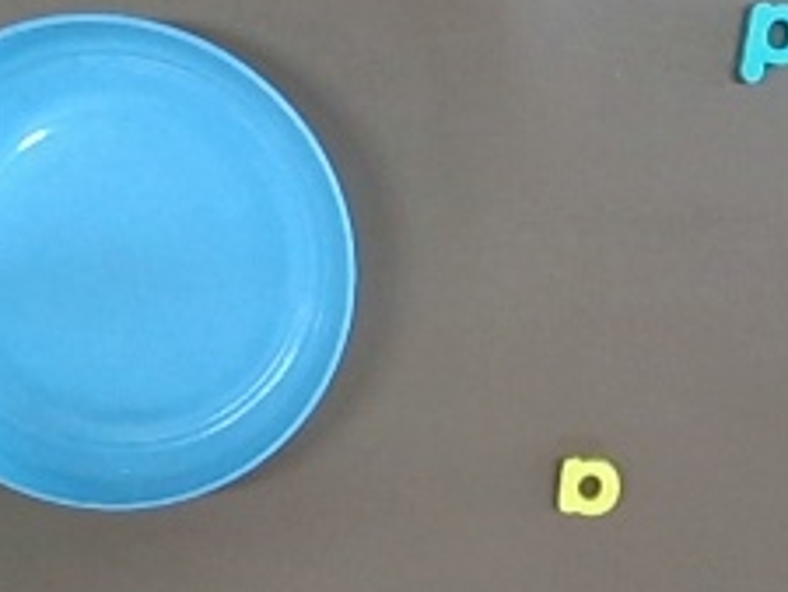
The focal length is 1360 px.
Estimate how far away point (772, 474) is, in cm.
58.0
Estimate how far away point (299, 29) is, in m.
0.537
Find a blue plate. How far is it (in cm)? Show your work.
Location: (99, 257)
Opposite edges: (103, 15), (103, 509)
Span in the image = 509 − 15 = 494 px
Physical span ≈ 19.7 cm
Depth = focal length × physical span / span in the image = 1360 × 19.7 / 494 = 54.2 cm
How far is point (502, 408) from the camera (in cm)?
57.2
